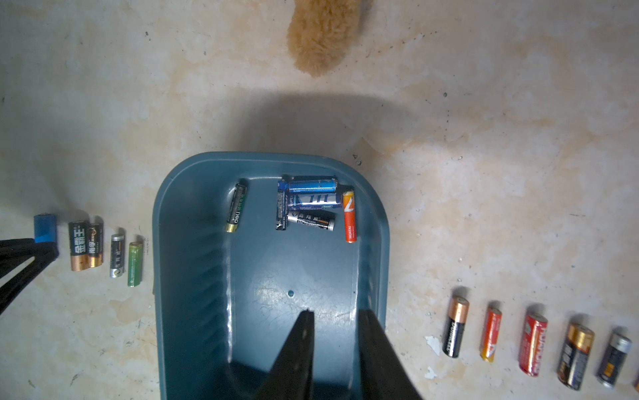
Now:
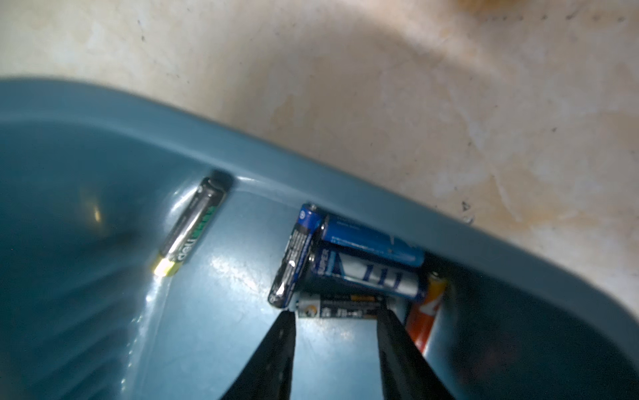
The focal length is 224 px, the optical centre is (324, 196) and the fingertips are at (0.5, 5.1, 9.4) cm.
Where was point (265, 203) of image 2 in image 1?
[263, 186]
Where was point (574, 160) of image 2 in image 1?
[399, 115]
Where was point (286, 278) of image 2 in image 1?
[280, 215]
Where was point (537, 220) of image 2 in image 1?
[393, 150]
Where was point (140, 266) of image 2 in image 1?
[220, 232]
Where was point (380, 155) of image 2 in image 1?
[307, 146]
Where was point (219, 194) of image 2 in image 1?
[244, 188]
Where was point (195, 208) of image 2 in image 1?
[236, 197]
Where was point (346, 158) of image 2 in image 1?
[292, 153]
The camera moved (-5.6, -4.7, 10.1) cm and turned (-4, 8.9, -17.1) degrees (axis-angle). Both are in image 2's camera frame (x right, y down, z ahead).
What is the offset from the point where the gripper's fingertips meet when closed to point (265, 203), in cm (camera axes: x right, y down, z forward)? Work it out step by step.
In image 1: (263, 186)
Lens distortion: small
Without the rotation = (263, 186) rotated by (4, -8.9, 17.1) degrees = (232, 145)
Shift in y = 145 - 203 = -58 px
Pixels from centre = 145 - 196 = -51 px
Depth = (focal length * move down - pixels from centre * move ahead) / shift = (224 * (-4.7) - (-51) * 10.1) / (-58) = (-1052.8 - (-515.1)) / (-58) = -537.7 / (-58) = 9.3 cm
Right of the camera = (x - centre x) * depth / focal length = (265 - 324) * 9.3 / 224 = -2.4 cm
Down from the camera = (y - centre y) * depth / focal length = (203 - 196) * 9.3 / 224 = 0.3 cm
From the fingertips = (right, down, depth) - fingertips = (-2.4, 0.3, 9.3) - (0.5, 5.1, 9.4) = (-2.9, -4.8, -0.1) cm
Would the fingertips close on that exact spot? no
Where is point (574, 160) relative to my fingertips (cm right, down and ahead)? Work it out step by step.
In image 1: (399, 115)
Lens distortion: small
Without the rotation = (399, 115) rotated by (4, -8.9, 17.1) degrees = (386, 122)
Shift in x = 386 - 574 = -188 px
Pixels from centre = 386 - 324 = 62 px
Depth = (focal length * move right - pixels from centre * move ahead) / shift = (224 * (-5.6) - 62 * 10.1) / (-188) = (-1254.4 - 626.2) / (-188) = -1880.6 / (-188) = 10.0 cm
Right of the camera = (x - centre x) * depth / focal length = (574 - 324) * 10.0 / 224 = 11.2 cm
Down from the camera = (y - centre y) * depth / focal length = (160 - 196) * 10.0 / 224 = -1.6 cm
From the fingertips = (right, down, depth) - fingertips = (11.2, -1.6, 10.0) - (0.5, 5.1, 9.4) = (10.7, -6.7, 0.6) cm
Would the fingertips close on that exact spot? no
